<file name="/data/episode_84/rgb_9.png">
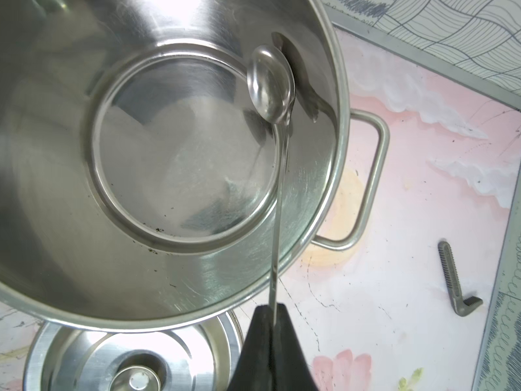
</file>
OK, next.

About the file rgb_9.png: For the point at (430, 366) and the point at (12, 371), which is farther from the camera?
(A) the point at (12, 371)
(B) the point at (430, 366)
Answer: B
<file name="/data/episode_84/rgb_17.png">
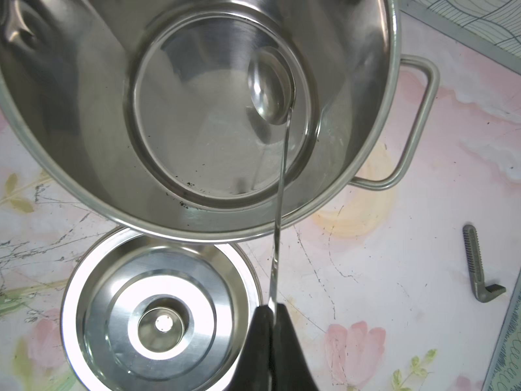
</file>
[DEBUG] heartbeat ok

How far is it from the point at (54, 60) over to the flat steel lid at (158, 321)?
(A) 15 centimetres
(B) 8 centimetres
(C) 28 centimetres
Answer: C
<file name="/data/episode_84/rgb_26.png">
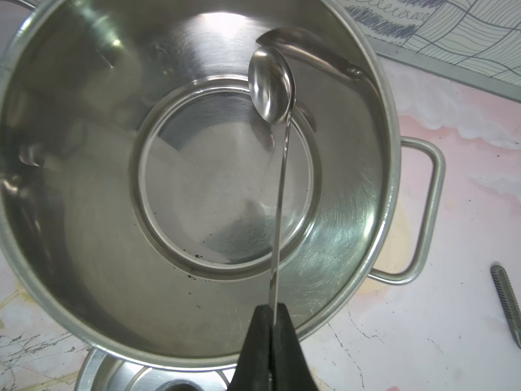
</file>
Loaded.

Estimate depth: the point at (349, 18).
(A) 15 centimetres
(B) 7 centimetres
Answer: A
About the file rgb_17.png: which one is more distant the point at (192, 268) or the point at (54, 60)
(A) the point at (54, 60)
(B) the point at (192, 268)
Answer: B
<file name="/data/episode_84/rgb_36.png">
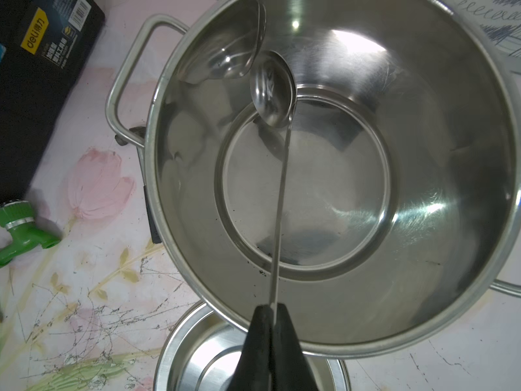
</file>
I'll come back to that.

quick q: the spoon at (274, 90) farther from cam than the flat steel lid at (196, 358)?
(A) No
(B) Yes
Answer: A
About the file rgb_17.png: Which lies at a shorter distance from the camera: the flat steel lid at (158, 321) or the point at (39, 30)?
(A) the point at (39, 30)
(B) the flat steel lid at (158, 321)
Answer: A
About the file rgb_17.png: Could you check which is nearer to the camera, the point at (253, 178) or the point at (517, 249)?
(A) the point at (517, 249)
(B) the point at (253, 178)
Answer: B
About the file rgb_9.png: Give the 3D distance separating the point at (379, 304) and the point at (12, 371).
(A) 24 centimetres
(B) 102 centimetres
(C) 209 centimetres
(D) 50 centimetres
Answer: D
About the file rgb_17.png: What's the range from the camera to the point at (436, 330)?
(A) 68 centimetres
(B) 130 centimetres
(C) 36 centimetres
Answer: C
